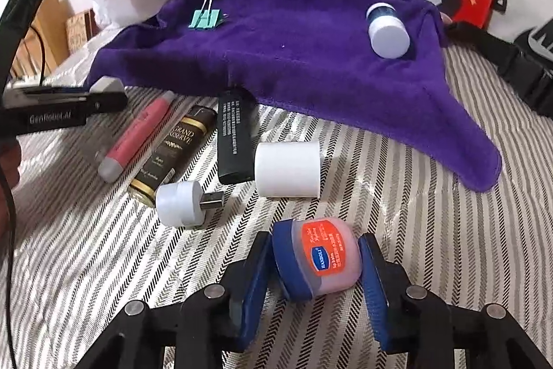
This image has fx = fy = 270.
Query: If a depth map placed the blue lid at the distance where the dark brown tube near (x=175, y=149) really is, would the mapped distance for the blue lid be too low or too high?
[A] too high
[B] too low
Result: [A] too high
Query: If someone said the white USB plug is to the right of the white roll in this photo, would they be right?
[A] yes
[B] no
Result: [B] no
Query: If a cover slid in from the right edge of the image, would the dark brown tube near (x=175, y=149) be hidden before or after the white roll?
[A] before
[B] after
Result: [B] after
Query: After turning the image a quarter turn clockwise, would the pink tube near (x=138, y=136) sit above or below the black tube near (x=233, y=136)?
[A] above
[B] below
Result: [A] above
Query: Poking the white USB plug so it moves away from the image's vertical centre line: right or left side?
[A] right
[B] left
Result: [A] right
Query: Which way should I push the pink tube near (x=138, y=136) to get it closer to the black tube near (x=233, y=136): left or right, from the camera's view?
[A] left
[B] right
Result: [B] right
